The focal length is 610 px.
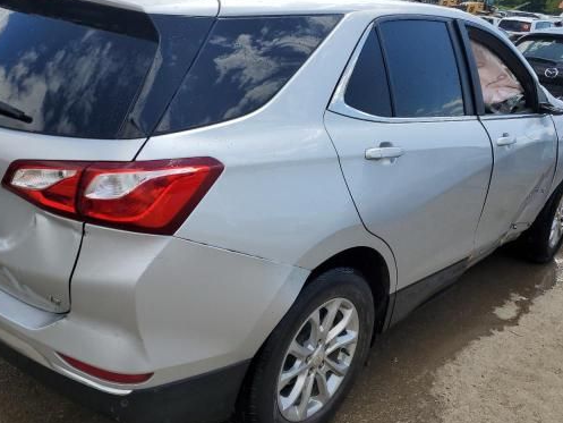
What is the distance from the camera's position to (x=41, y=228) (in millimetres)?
1768

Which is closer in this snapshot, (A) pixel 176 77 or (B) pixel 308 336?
(A) pixel 176 77

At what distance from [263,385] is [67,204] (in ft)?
3.05

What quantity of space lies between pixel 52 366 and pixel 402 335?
211cm

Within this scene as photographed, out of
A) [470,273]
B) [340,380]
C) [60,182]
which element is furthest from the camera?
[470,273]

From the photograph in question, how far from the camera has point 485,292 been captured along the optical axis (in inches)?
164

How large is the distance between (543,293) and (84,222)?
11.4ft

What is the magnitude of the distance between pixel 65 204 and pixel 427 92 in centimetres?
180

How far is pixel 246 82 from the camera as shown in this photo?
1.99m

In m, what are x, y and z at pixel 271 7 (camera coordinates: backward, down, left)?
(-2.18, -0.74, 0.04)

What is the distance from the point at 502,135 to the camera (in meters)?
3.28

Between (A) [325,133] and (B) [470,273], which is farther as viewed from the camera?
(B) [470,273]

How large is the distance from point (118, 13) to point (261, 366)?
4.16 ft

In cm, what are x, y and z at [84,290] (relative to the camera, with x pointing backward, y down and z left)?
(-173, 23, 56)

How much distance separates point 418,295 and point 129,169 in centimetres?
173

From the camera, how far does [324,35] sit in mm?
2292

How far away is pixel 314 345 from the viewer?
236 cm

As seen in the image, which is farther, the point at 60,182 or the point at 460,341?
the point at 460,341

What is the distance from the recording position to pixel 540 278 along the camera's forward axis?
4.46 m

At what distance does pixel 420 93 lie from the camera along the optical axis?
9.18ft

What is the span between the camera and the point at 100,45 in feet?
6.24

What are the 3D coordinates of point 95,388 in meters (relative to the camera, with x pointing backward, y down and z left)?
(-1.82, 0.53, 0.56)

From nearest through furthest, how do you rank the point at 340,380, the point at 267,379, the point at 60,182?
the point at 60,182 → the point at 267,379 → the point at 340,380
